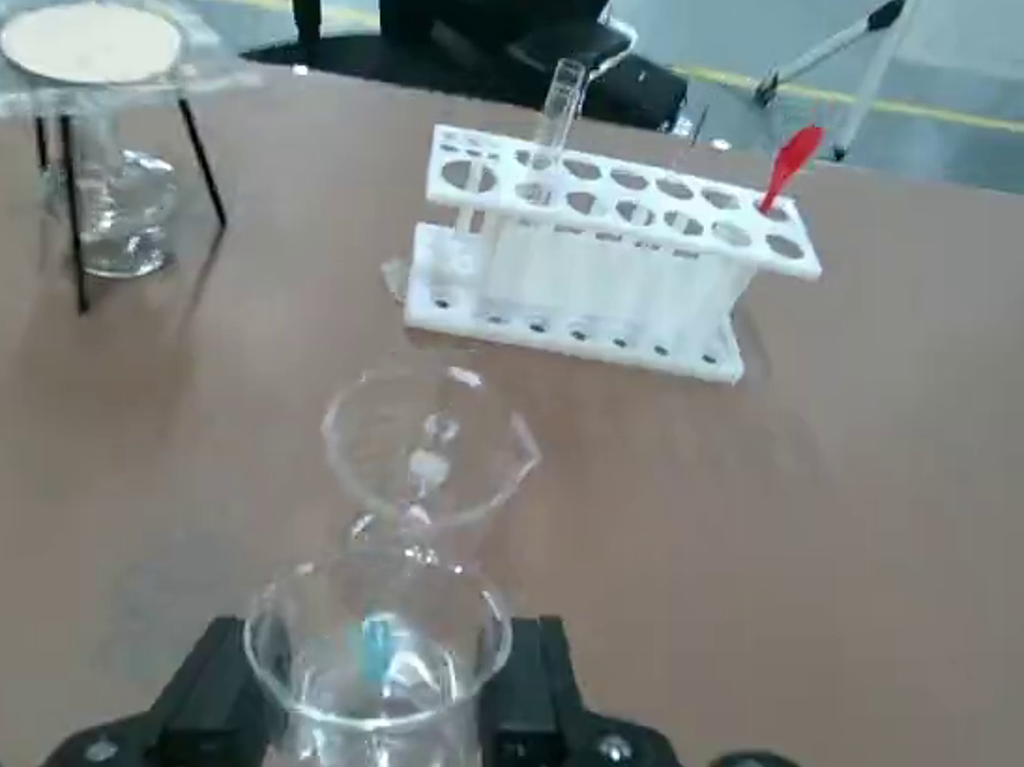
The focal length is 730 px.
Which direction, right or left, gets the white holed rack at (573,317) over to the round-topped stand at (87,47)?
left
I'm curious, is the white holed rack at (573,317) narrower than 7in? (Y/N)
Y
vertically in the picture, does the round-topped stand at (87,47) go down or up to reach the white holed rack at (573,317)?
down
